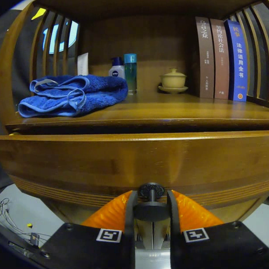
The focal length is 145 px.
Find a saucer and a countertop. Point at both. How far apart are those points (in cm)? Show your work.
Saucer: pixel (173, 90), depth ≈ 37.7 cm
Countertop: pixel (177, 112), depth ≈ 18.2 cm
Offset in the image plane ≈ 11.0 cm
Depth offset = 37.7 − 18.2 = 19.5 cm
Straight-line distance = √(offset in the image plane² + depth offset²) = √(11.0² + 19.5²) = 22.4 cm
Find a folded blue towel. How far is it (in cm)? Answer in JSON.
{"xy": [73, 95], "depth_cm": 18.8}
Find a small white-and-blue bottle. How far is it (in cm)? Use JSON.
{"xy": [116, 68], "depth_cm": 38.2}
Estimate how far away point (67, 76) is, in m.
0.270
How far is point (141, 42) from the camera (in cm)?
39.1
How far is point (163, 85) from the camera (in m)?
0.385
